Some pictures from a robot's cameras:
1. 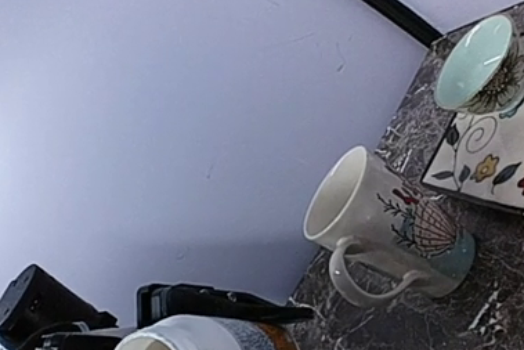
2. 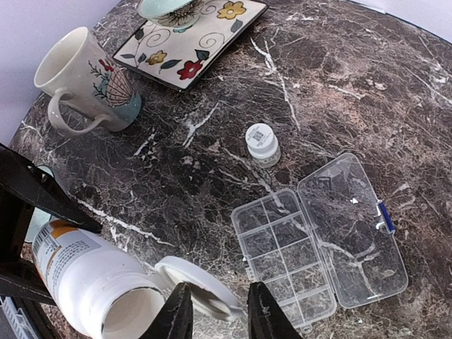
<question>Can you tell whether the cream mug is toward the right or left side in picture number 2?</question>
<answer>Left.</answer>
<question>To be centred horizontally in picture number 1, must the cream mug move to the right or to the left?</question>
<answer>Left.</answer>
